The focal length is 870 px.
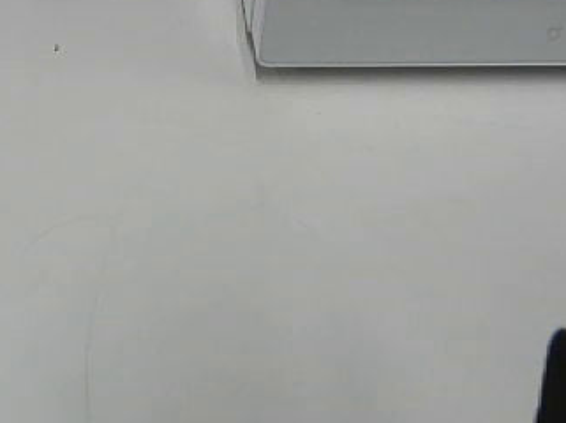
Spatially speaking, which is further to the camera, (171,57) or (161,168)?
(171,57)

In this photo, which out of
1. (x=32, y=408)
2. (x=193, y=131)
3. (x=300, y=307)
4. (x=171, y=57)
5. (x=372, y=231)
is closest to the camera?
(x=32, y=408)

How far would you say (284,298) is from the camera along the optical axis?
0.433m

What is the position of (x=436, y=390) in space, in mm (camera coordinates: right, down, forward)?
(70, 83, 407)

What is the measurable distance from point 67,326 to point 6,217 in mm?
78

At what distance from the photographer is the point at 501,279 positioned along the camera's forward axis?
456 millimetres

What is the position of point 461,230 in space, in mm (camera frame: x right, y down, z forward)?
(94, 10, 476)

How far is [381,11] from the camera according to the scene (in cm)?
51.0

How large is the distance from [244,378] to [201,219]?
0.099 m

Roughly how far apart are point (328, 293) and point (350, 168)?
9.1cm

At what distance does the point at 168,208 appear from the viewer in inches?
18.28

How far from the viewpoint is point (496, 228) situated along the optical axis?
47.9 centimetres

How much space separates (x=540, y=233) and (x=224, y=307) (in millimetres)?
177

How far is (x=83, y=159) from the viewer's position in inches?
18.96

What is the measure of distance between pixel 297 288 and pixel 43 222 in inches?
5.40

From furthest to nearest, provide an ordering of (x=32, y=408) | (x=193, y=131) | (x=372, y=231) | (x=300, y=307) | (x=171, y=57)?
(x=171, y=57), (x=193, y=131), (x=372, y=231), (x=300, y=307), (x=32, y=408)

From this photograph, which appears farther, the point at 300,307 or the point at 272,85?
the point at 272,85

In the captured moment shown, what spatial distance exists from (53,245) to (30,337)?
57mm

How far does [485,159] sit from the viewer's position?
515mm

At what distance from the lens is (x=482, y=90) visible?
0.555m

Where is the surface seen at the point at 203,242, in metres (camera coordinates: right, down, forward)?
(-0.041, 0.016, 0.451)

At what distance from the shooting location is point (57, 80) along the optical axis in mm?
524

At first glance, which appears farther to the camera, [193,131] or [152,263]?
[193,131]
